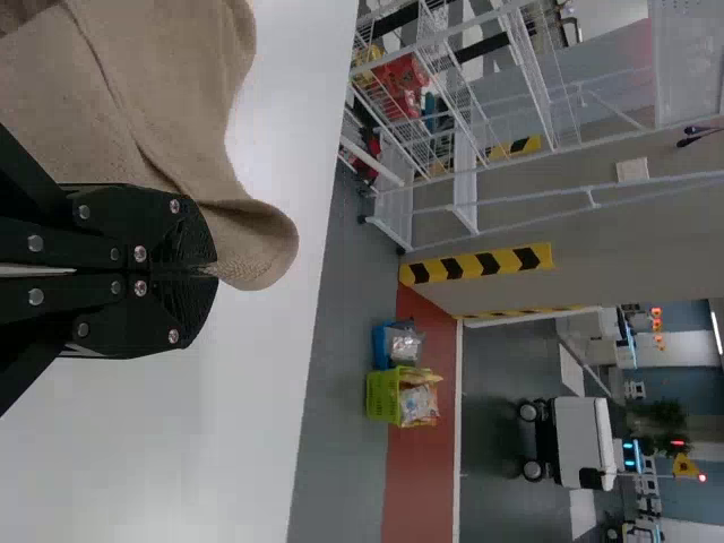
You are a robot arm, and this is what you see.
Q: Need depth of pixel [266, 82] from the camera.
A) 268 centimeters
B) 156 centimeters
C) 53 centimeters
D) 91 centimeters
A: C
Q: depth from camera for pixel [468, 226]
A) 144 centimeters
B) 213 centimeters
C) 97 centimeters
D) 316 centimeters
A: B
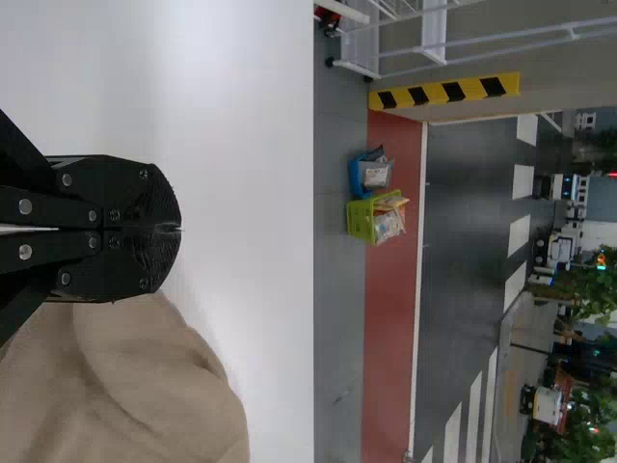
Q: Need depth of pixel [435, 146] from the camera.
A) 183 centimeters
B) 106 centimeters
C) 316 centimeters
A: C
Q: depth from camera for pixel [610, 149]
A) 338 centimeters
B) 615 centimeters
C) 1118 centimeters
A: C
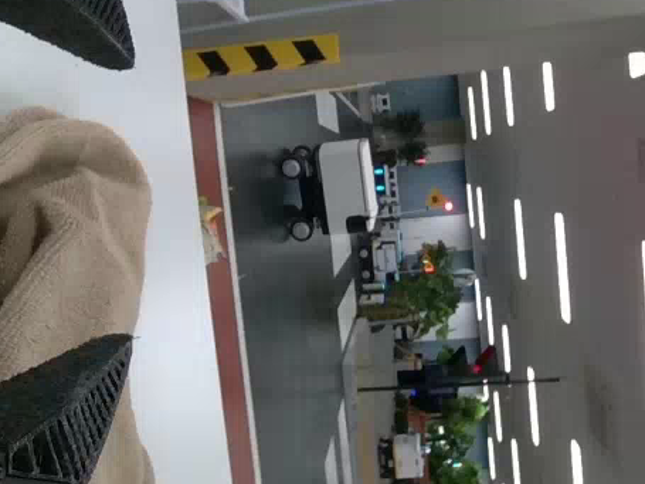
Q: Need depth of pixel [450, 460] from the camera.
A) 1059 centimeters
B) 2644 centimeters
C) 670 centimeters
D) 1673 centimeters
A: A
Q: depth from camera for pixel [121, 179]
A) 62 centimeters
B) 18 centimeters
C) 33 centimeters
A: C
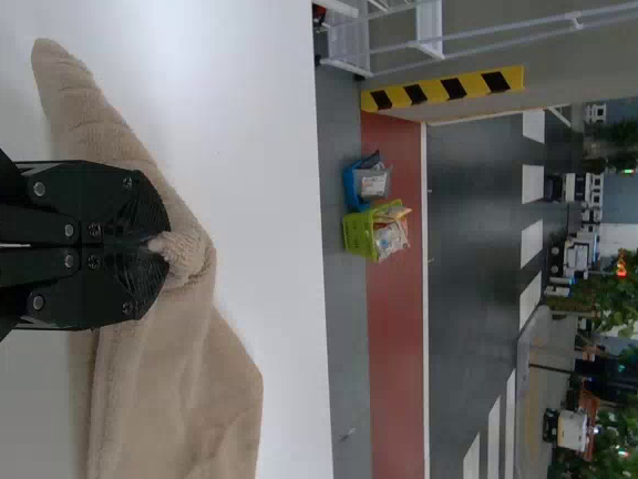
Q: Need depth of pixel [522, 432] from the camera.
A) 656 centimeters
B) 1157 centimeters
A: A
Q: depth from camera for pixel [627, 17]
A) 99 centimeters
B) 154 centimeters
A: B
